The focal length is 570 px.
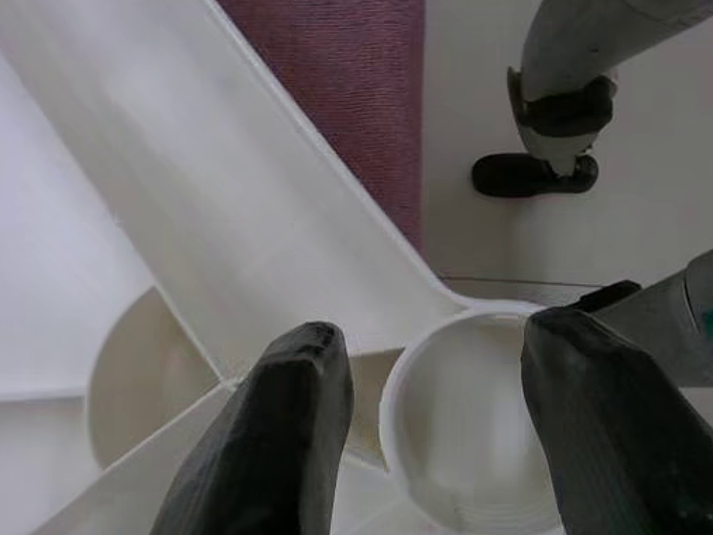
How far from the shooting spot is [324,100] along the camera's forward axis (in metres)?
0.186

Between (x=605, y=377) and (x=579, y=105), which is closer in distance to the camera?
(x=605, y=377)

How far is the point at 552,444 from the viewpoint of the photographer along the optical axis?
86 millimetres

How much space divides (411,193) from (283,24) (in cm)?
6.9

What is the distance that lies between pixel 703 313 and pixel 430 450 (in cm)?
29.5

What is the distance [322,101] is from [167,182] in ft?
0.179

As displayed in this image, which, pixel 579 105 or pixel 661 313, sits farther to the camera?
pixel 579 105

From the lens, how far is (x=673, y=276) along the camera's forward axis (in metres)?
0.367

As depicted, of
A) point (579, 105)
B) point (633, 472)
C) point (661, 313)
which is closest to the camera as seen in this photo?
point (633, 472)

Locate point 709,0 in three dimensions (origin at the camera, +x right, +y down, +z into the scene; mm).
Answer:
(212, -160, 336)

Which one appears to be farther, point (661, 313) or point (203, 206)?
point (661, 313)

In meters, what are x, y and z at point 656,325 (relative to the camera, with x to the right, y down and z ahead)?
(0.205, 0.040, 0.378)

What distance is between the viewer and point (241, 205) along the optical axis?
165mm

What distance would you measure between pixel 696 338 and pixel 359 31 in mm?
288

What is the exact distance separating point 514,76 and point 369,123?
1.407ft

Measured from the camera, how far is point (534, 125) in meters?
0.550

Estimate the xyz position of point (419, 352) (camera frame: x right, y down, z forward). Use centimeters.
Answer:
(1.3, 1.7, 11.3)

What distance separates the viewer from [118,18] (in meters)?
0.177

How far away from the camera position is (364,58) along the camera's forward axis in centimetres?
18.6

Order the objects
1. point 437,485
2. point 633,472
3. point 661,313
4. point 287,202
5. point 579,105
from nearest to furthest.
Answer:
1. point 633,472
2. point 437,485
3. point 287,202
4. point 661,313
5. point 579,105

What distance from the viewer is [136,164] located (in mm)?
174

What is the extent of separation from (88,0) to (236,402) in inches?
6.22

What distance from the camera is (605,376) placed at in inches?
2.77
